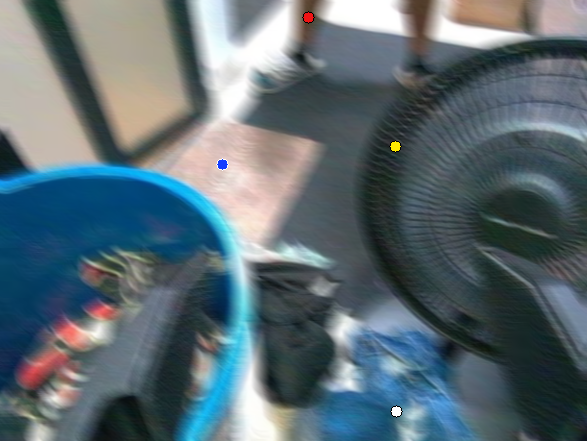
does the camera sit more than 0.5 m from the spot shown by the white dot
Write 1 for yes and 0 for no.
1
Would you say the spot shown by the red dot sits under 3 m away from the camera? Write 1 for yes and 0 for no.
1
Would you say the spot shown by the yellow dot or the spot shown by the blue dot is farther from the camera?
The farther one is the spot shown by the blue dot.
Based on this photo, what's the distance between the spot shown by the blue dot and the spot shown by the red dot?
Just about 0.550 m.
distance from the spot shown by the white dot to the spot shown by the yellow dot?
0.406 m
